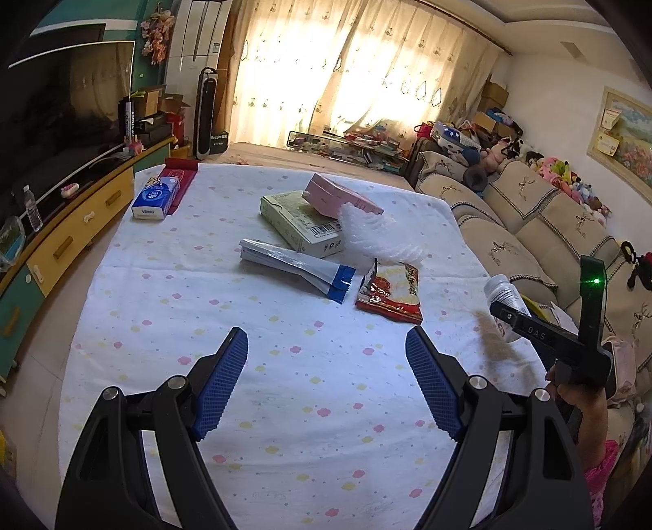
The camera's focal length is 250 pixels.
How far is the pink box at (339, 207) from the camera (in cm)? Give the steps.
Real size ~ 4.3 cm
Edges: (334, 219), (349, 189)
Size in pixels = sqrt((349 - 334)**2 + (219 - 189)**2) = 34 px
Depth = focal length * real size / size in pixels = 250 * 4.3 / 34 = 31.6 cm
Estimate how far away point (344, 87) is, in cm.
218.2
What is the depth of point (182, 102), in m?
1.578
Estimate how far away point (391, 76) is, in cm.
203.7
